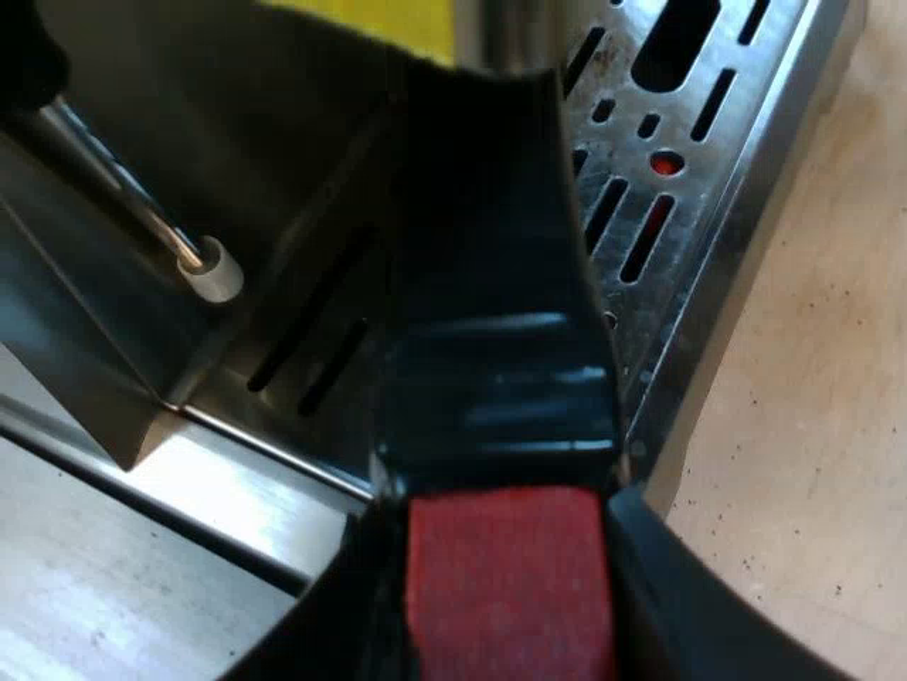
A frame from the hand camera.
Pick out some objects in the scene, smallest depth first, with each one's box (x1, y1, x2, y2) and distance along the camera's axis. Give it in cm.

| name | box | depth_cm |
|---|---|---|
| espresso machine | [0, 0, 866, 678] | 9.1 |
| metal drip tray | [184, 0, 864, 498] | 28.2 |

